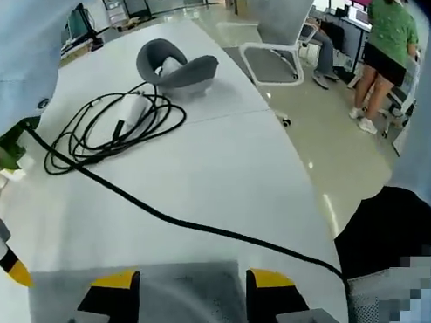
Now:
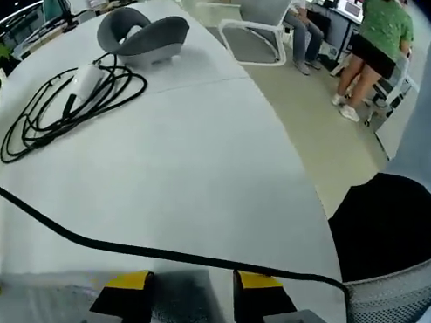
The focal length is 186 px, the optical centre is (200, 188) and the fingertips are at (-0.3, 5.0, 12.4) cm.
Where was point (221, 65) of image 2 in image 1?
[246, 96]
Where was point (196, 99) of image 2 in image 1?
[228, 130]
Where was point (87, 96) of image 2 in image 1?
[134, 123]
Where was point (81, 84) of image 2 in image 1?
[129, 112]
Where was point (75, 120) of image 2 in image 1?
[125, 144]
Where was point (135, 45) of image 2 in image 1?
[175, 81]
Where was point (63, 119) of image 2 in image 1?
[113, 141]
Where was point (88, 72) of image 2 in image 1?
[134, 101]
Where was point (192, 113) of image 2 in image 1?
[225, 143]
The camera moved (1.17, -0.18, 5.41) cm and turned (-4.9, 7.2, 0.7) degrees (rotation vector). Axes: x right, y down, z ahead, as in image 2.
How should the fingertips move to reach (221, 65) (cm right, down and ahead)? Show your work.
Match in image 1: (246, 96)
Lens distortion: too large to triangulate
Depth by eye: about 22.8 cm
Right of the camera: about 3.0 cm
Down from the camera: about -18.1 cm
From the fingertips = (right, down, depth) - fingertips = (3.0, -18.1, 22.8) - (-0.3, 5.0, 12.4) = (3.3, -23.1, 10.4) cm
Between the fingers? no
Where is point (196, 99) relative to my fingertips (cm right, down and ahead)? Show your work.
Match in image 1: (228, 130)
Lens distortion: too large to triangulate
Depth by eye: about 19.6 cm
Right of the camera: about -0.5 cm
Down from the camera: about -10.2 cm
From the fingertips = (right, down, depth) - fingertips = (-0.5, -10.2, 19.6) - (-0.3, 5.0, 12.4) = (-0.2, -15.2, 7.2) cm
Between the fingers? no
